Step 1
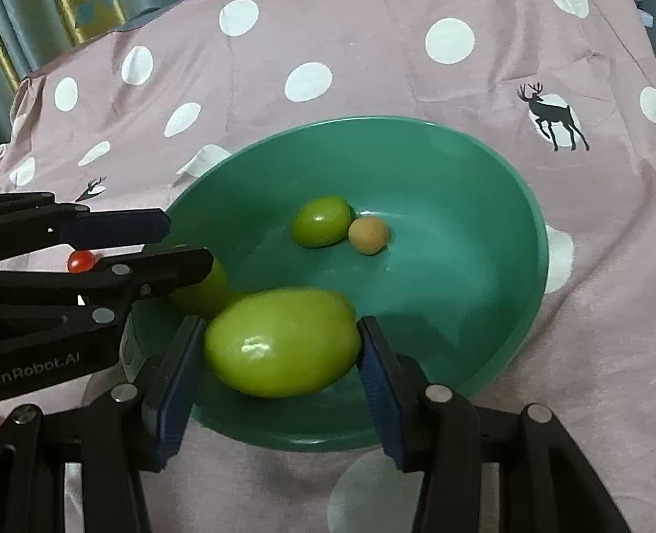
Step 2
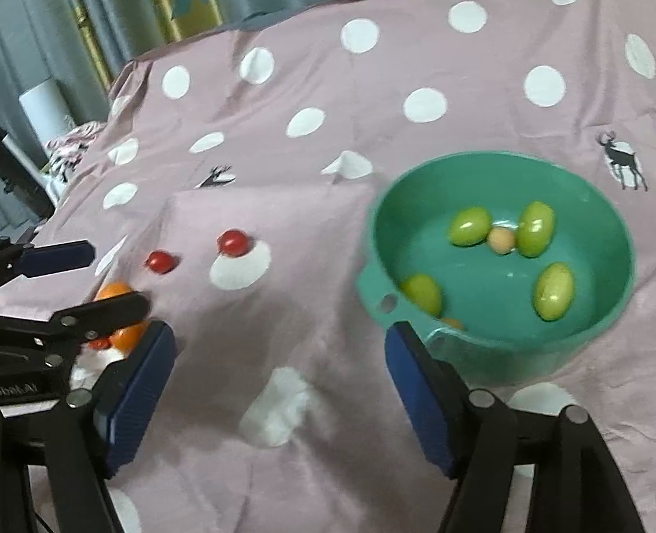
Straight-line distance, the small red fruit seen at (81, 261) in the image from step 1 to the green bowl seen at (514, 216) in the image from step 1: 35.3 cm.
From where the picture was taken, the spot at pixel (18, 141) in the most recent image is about 112.6 cm away.
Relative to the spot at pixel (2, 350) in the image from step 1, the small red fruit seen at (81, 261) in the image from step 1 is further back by 22.3 cm.
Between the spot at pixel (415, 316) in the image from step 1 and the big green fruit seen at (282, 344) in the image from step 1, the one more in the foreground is the big green fruit seen at (282, 344) in the image from step 1.
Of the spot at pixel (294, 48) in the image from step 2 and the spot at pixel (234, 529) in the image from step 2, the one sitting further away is the spot at pixel (294, 48) in the image from step 2.
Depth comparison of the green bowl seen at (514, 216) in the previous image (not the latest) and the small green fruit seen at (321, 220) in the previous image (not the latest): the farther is the small green fruit.
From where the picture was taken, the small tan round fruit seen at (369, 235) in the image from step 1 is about 23.2 cm away.
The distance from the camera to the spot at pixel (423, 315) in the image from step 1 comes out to 20.5 cm.
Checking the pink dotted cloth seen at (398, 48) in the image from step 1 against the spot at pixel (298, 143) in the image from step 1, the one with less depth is the spot at pixel (298, 143) in the image from step 1.
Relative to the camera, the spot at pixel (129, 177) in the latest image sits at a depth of 57.8 cm.
